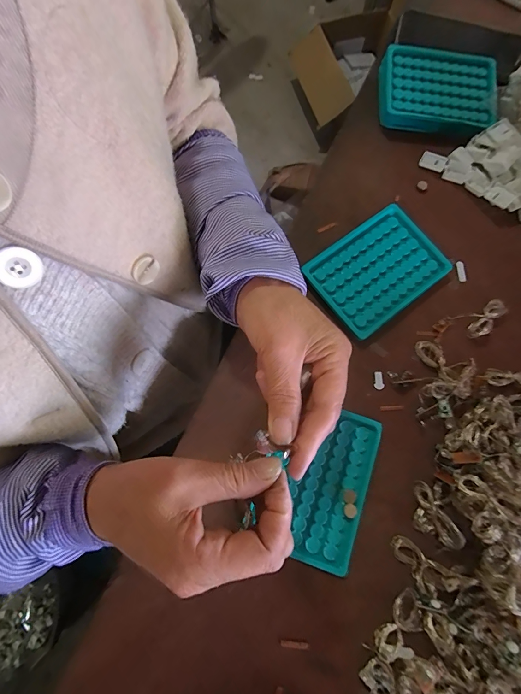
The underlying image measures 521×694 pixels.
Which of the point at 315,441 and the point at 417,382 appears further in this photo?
the point at 417,382

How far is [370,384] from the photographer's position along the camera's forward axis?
13.16 inches

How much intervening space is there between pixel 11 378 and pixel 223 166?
0.24 metres

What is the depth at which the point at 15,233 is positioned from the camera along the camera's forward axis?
0.19 meters

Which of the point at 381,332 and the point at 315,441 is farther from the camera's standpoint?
the point at 381,332

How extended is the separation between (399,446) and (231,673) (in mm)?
230

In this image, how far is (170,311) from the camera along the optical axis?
341 mm

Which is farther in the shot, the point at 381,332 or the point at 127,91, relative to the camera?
the point at 381,332

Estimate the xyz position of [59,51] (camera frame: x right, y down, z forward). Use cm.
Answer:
(-10.1, -14.8, 16.9)

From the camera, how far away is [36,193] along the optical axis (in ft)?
0.60

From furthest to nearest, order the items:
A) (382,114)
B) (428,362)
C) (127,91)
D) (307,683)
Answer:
(382,114), (428,362), (307,683), (127,91)

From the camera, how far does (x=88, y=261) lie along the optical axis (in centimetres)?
22.0

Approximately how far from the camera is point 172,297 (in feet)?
0.98

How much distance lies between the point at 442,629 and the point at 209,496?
0.23 m

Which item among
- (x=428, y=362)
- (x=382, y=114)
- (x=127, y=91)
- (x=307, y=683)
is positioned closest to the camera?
(x=127, y=91)

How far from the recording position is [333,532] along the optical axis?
29.4 centimetres

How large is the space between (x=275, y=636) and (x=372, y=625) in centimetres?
8.2

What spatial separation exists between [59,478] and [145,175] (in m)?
0.21

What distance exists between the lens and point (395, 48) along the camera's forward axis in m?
0.41

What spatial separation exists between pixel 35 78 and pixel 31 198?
0.06 metres

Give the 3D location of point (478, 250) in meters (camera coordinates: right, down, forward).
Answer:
(0.248, -0.109, 0.383)

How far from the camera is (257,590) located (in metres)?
0.28

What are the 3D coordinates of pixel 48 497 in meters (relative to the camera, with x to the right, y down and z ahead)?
(-0.134, 0.095, 0.213)
